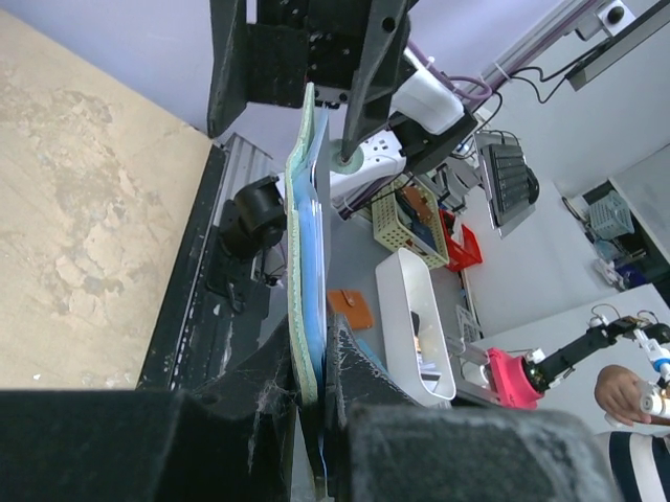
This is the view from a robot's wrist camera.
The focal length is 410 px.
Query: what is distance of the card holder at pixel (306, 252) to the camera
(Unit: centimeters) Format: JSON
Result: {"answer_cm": 11.3}
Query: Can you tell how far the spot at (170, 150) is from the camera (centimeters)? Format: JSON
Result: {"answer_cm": 71.3}
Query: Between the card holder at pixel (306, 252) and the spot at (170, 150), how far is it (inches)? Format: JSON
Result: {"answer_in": 27.2}
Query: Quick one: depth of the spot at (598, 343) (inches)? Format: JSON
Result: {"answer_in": 36.3}
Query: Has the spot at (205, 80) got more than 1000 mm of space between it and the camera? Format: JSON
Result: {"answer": false}
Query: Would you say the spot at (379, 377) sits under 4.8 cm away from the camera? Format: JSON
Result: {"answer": false}
